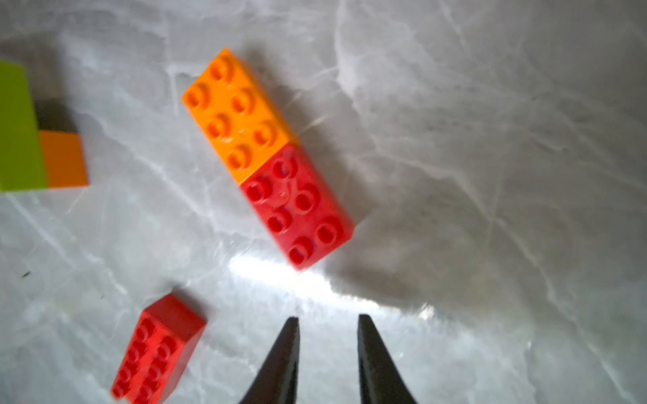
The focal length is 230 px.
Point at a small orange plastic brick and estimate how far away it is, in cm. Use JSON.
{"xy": [237, 115], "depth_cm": 10.0}
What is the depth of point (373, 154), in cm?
11.1
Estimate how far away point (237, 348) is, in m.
0.145
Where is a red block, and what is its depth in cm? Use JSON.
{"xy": [169, 329], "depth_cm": 13.2}
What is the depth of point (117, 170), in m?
0.145
